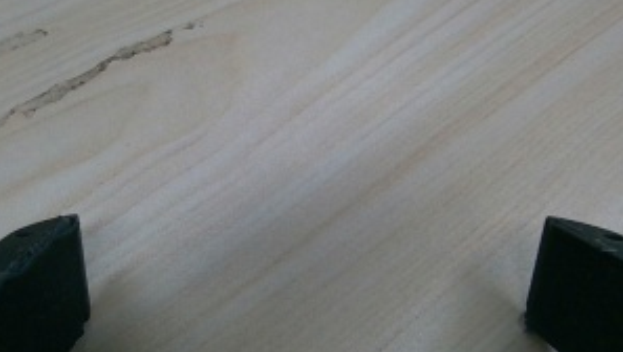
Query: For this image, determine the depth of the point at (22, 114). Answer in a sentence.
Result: From the look of it, the point at (22, 114) is 12 centimetres from the camera.
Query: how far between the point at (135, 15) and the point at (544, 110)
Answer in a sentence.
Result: Measured point to point, the point at (135, 15) and the point at (544, 110) are 13 centimetres apart.
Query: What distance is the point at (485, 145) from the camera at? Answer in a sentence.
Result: Seen from the camera, the point at (485, 145) lies at a depth of 13 centimetres.
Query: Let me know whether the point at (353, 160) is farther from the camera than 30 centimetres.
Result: No.
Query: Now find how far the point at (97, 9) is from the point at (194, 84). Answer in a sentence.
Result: As the crow flies, the point at (194, 84) to the point at (97, 9) is 4 centimetres.
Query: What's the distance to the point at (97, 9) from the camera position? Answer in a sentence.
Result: The distance from the camera to the point at (97, 9) is 14 centimetres.
